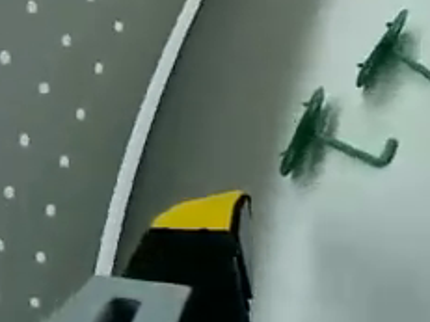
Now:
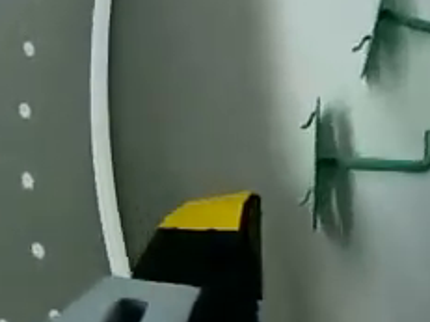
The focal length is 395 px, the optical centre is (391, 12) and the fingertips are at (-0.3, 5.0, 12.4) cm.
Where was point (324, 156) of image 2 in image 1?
[311, 130]
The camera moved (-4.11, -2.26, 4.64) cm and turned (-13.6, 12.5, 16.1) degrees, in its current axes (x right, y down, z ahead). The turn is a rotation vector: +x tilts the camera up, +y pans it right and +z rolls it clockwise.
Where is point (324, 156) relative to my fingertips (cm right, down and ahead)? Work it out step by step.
In image 1: (311, 130)
Lens distortion: large, but it mostly cancels out here
With the camera's turn undone = (311, 130) rotated by (13.6, -12.5, -16.1) degrees = (247, 68)
Disparity in y = 68 - 156 = -88 px
Pixels from centre = 68 - 12 = 56 px
Depth = (focal length * move down - pixels from centre * move ahead) / disparity = (395 * (-2.26) - 56 * 4.64) / (-88) = (-892.7 - 259.84) / (-88) = -1152.54 / (-88) = 13.1 cm
Right of the camera ~ -2.3 cm
Down from the camera ~ 5.1 cm
From the fingertips = (right, down, depth) - fingertips = (-2.3, 5.1, 13.1) - (-0.3, 5.0, 12.4) = (-2.0, 0.1, 0.7) cm
Between the fingers? maybe
